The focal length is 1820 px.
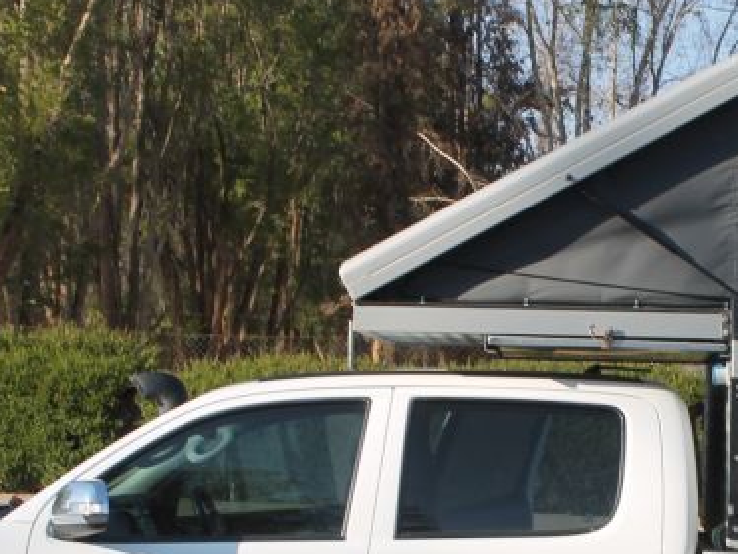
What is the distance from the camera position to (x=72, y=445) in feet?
68.9

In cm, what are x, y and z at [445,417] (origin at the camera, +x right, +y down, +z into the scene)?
(27, 49, 637)

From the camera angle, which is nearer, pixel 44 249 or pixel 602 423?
pixel 602 423

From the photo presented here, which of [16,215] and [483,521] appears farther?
[16,215]

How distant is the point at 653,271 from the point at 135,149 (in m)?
32.0

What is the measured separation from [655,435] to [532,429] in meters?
0.43

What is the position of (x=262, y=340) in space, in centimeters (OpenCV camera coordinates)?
(-136, 82, 2368)

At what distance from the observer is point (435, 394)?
21.0 feet

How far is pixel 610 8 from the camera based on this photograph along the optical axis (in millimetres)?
32851

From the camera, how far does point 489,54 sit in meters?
37.1

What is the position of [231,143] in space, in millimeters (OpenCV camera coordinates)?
(-3403, -3286, 46035)

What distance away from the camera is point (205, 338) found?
2384cm

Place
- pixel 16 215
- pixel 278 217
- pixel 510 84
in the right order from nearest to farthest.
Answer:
pixel 16 215 < pixel 510 84 < pixel 278 217

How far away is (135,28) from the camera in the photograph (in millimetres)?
35558

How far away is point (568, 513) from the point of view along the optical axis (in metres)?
6.15

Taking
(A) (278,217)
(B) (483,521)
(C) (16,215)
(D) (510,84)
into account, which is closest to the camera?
(B) (483,521)

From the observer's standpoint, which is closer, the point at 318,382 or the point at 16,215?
the point at 318,382

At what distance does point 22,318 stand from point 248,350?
924 inches

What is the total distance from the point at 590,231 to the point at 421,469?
1070mm

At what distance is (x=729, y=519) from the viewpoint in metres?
6.09

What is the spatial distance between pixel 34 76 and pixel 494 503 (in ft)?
70.9

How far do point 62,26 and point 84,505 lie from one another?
76.6ft

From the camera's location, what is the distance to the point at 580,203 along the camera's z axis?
6553 millimetres
